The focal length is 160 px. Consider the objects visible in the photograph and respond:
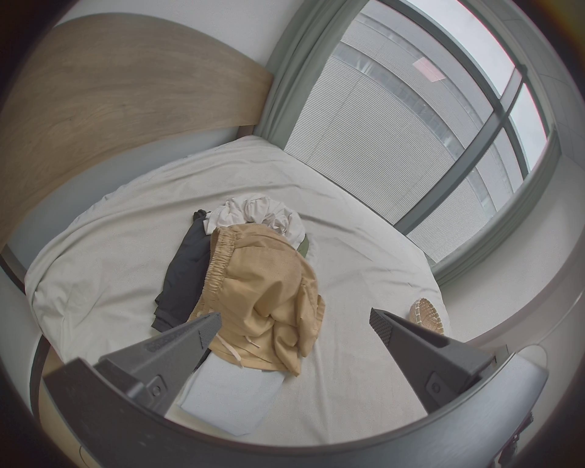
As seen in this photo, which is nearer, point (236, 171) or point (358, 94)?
point (236, 171)

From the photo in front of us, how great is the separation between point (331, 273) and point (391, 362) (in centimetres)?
38.6

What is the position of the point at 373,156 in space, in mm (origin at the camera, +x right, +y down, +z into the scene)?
(665, -635, 1124)

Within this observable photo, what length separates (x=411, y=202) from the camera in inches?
50.29

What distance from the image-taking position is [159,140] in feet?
1.263

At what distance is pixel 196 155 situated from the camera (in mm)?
578

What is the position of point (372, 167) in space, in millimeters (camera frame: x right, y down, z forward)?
(674, -562, 1176)

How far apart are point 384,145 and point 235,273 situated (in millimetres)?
1397

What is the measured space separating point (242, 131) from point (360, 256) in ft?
3.784

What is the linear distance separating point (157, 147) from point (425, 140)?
67.65 inches

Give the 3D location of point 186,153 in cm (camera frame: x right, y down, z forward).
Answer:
(-47.8, -36.7, 58.7)

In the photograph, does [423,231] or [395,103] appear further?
[423,231]

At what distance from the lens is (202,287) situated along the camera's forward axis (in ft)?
0.896

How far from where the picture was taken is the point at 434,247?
1.346 metres

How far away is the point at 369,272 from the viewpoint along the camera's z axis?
24.97 inches

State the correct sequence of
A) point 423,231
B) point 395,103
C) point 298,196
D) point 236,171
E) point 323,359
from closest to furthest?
point 323,359
point 236,171
point 298,196
point 395,103
point 423,231

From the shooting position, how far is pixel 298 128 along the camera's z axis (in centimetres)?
110.3

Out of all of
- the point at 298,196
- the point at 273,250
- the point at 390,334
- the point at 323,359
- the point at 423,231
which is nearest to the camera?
the point at 390,334

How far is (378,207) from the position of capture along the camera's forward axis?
54.37 inches

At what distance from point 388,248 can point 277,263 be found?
0.922 metres

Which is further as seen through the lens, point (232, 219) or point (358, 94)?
point (358, 94)

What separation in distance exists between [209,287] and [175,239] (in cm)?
21.0

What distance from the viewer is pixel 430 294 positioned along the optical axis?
84.1cm
